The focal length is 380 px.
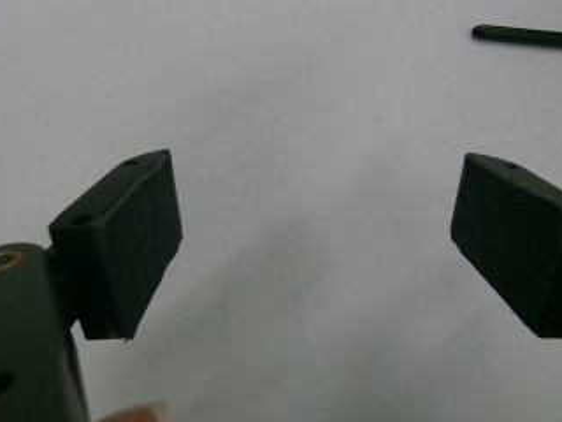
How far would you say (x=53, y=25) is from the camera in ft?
0.602

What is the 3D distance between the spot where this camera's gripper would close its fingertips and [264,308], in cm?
4.8

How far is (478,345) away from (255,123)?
0.117m

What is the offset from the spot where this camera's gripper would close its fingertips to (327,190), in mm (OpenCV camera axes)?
(9, -3, 40)

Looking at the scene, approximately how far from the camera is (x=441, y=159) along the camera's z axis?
15.0 centimetres

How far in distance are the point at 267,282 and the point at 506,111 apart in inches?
4.79

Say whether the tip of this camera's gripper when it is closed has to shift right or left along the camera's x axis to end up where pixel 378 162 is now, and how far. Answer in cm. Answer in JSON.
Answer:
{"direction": "right", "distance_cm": 3.0}

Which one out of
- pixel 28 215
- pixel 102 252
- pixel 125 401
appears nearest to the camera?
pixel 102 252

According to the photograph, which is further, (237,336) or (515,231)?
(237,336)

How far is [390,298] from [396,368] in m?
0.023

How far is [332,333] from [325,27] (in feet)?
0.443

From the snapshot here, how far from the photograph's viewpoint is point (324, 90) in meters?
0.163

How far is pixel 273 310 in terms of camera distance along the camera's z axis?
13.2 centimetres

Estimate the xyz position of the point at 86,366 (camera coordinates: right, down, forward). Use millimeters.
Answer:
(-65, 52, 130)

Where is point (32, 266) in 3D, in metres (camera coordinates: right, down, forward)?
(-0.044, 0.010, 0.069)

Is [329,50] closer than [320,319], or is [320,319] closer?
[320,319]

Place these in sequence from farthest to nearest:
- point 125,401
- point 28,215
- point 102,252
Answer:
point 28,215 > point 125,401 > point 102,252

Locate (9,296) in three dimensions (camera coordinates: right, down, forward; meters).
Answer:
(-0.043, 0.014, 0.062)

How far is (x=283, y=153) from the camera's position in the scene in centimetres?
15.4

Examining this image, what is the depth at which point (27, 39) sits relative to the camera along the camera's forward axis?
0.595ft

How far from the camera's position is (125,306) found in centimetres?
7.8

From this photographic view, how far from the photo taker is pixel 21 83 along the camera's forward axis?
0.173 metres

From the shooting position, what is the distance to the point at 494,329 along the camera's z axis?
0.413 ft

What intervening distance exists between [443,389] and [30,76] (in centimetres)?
20.9

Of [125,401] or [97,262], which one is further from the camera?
[125,401]

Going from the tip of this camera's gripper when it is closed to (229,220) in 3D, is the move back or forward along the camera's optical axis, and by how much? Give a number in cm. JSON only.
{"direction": "forward", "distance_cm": 3.8}

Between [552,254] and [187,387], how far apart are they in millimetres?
111
